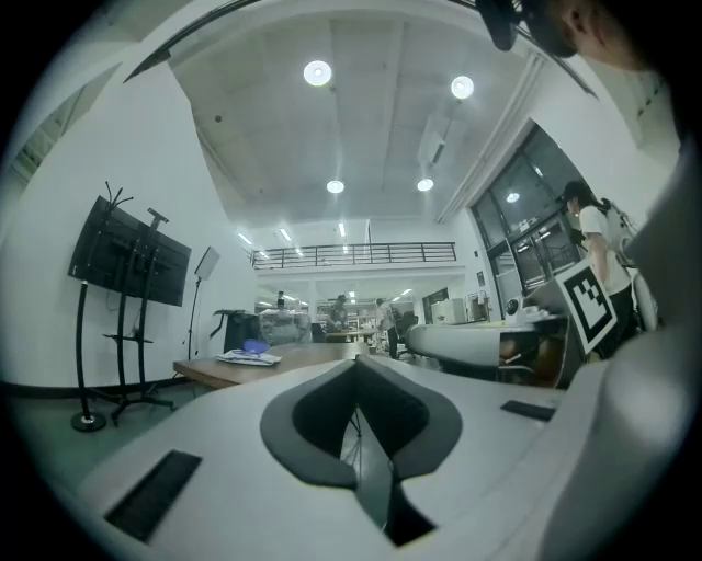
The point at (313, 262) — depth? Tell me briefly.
Maybe 5.92 m.

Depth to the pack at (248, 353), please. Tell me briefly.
Its depth is about 0.51 m.

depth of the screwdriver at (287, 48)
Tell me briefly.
This image doesn't seem to have a screwdriver in it.

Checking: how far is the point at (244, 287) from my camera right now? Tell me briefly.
The depth is 2.99 m.

